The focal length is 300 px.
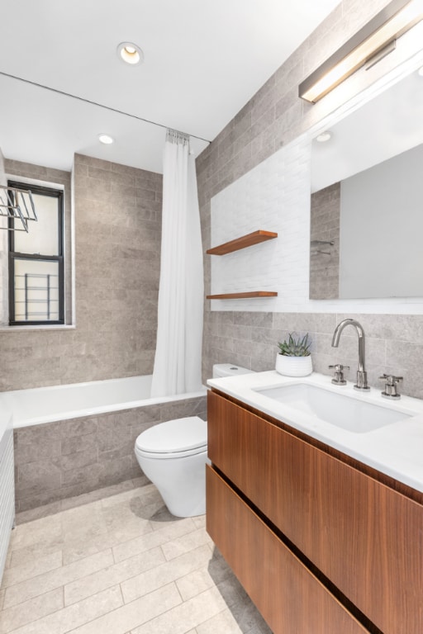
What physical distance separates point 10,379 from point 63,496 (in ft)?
3.99

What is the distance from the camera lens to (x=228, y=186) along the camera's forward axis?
2.29 metres

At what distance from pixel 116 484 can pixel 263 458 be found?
1453 millimetres

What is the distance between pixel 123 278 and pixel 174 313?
1.03m

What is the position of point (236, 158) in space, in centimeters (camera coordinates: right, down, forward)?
(19, -118, 219)

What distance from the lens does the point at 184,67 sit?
1.76 meters

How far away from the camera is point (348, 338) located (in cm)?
135

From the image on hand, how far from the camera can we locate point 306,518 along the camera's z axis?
78 centimetres

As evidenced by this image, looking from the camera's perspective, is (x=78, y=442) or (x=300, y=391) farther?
(x=78, y=442)

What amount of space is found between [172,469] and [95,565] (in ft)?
1.69

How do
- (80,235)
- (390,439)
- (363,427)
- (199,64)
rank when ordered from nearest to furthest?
(390,439)
(363,427)
(199,64)
(80,235)

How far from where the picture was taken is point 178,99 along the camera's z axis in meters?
2.02

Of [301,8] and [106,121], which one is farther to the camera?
[106,121]

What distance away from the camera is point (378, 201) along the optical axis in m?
1.22

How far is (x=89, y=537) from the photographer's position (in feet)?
5.00

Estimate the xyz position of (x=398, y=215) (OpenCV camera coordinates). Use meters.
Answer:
(0.73, -0.39, 1.15)

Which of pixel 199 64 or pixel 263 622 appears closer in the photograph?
pixel 263 622

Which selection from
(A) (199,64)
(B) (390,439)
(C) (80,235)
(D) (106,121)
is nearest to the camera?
(B) (390,439)

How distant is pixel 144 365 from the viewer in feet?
10.1

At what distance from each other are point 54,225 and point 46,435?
2.26 m

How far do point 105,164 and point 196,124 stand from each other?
3.53 ft

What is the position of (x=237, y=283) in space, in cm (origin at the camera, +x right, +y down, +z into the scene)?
(20, -25, 221)

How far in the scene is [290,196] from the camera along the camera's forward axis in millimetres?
1684
